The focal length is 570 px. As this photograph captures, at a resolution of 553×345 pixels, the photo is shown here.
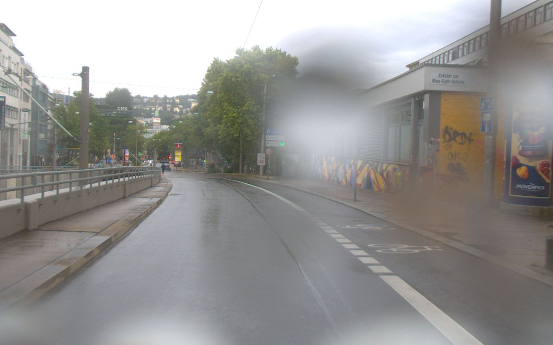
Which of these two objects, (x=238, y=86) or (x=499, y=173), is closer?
(x=499, y=173)

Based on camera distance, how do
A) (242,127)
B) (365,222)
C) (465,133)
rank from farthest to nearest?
(242,127) > (465,133) > (365,222)

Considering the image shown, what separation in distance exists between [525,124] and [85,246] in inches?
492

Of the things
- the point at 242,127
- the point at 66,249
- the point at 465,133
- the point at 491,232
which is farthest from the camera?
the point at 242,127

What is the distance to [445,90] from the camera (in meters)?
20.2

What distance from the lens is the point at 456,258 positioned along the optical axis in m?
9.10

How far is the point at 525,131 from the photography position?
635 inches

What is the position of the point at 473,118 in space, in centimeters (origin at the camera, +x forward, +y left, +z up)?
(2045, -699, 181)

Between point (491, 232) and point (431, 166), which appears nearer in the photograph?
point (491, 232)

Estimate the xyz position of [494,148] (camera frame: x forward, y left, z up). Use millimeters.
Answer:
(20490, -7746, 832)

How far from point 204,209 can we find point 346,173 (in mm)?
20369

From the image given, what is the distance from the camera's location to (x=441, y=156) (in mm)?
20478

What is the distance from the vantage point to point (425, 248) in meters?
10.2

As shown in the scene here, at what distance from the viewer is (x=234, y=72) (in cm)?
5901

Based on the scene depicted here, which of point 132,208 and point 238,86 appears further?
point 238,86

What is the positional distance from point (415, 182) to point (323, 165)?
90.5 feet

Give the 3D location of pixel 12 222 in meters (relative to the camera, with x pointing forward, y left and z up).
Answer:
(9.28, 4.30, -0.78)

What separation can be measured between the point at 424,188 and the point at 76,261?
598 inches

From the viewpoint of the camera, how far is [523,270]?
8.01m

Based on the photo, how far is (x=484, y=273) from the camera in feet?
25.7

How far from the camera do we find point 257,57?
5973 centimetres

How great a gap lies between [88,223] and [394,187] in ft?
52.0

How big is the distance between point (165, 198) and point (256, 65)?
1466 inches
